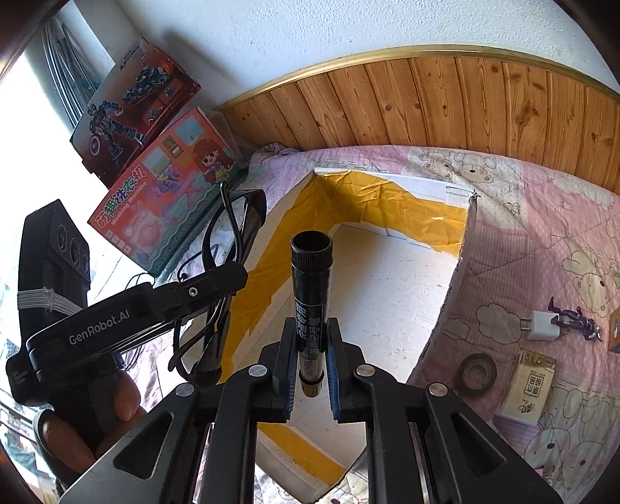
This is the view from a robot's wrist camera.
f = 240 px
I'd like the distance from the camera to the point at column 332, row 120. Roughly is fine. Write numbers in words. Fifty centimetres.
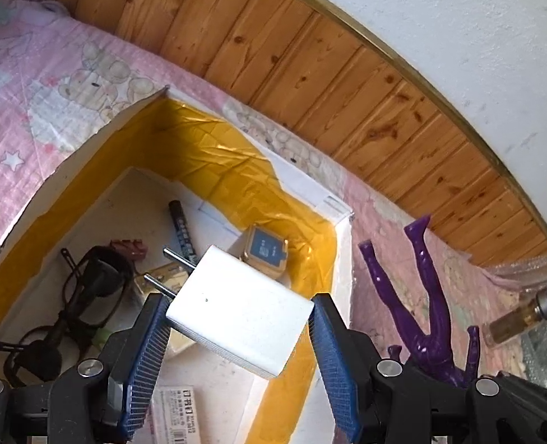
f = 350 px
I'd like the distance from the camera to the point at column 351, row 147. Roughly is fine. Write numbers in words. Sixty-two centimetres.
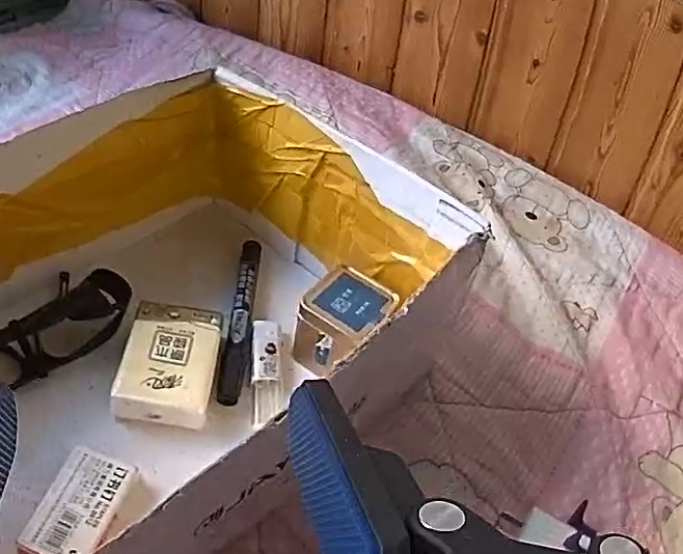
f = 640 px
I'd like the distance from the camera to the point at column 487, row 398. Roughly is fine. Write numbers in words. Forty centimetres.
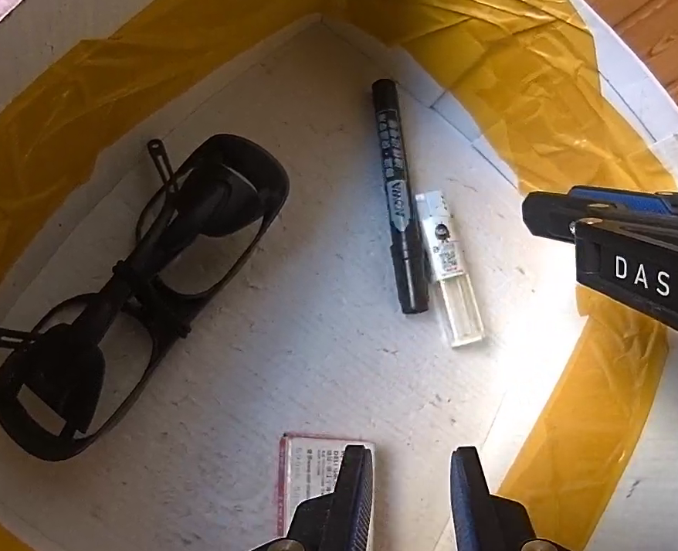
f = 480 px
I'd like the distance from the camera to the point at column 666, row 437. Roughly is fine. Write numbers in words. Thirteen centimetres.
